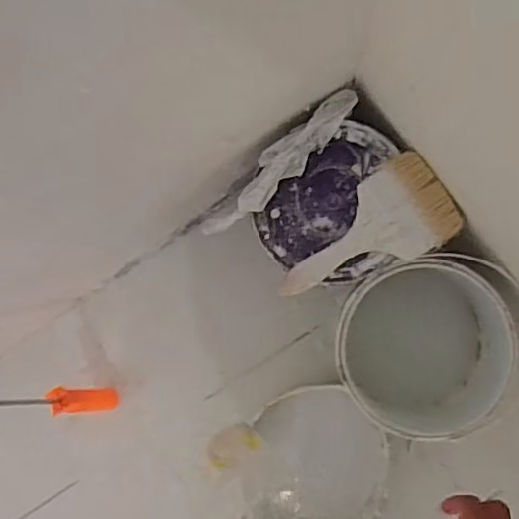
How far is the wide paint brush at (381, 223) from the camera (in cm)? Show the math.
Edge pixels: (285, 296), (442, 183)
True size across the line of sight: about 20.3 cm
Size in the image = sqrt((442 - 285)^2 + (296 - 183)^2) = 193 px
Focal length: about 620 px
Depth = focal length * true size / size in the image = 620 * 20.3 / 193 = 65.2 cm
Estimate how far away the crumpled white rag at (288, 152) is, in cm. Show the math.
Edge pixels: (204, 233), (356, 93)
True size across the line of sight: about 22.2 cm
Size in the image = sqrt((356 - 204)^2 + (233 - 93)^2) = 207 px
Depth = focal length * true size / size in the image = 620 * 22.2 / 207 = 66.5 cm
